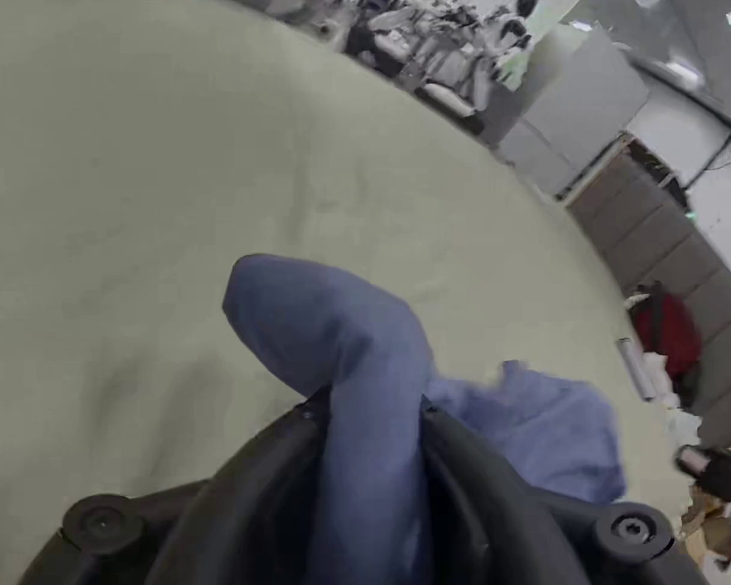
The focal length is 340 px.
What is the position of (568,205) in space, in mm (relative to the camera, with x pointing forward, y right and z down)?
(1222, 838, -336)

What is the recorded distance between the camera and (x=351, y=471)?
3.06 inches

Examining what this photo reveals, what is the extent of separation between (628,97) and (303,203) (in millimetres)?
3746

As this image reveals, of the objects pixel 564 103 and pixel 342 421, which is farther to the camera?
pixel 564 103

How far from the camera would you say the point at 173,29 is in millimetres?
378

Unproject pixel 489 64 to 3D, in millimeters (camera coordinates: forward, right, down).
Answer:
(2379, 1084, -1935)

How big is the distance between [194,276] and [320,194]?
167mm

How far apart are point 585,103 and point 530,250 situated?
10.006 feet

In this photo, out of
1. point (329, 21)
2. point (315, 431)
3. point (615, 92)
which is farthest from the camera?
point (329, 21)

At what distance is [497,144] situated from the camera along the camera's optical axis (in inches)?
114.82

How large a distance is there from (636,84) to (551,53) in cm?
93.3

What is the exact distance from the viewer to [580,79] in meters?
2.31

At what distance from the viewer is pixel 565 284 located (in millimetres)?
620

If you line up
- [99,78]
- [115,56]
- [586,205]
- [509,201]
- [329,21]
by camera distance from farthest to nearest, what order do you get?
1. [329,21]
2. [586,205]
3. [509,201]
4. [115,56]
5. [99,78]

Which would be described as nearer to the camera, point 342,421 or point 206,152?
point 342,421

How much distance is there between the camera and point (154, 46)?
1.050 ft

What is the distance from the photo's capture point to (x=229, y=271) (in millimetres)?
217

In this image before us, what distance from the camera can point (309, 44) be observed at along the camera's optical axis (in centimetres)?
69.7

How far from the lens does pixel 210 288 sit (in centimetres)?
20.1

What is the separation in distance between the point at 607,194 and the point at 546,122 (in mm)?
2174

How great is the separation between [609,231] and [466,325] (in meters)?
1.07

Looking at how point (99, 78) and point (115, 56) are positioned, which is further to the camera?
point (115, 56)

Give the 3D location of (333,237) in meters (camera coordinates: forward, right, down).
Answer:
(0.298, -0.028, -0.048)
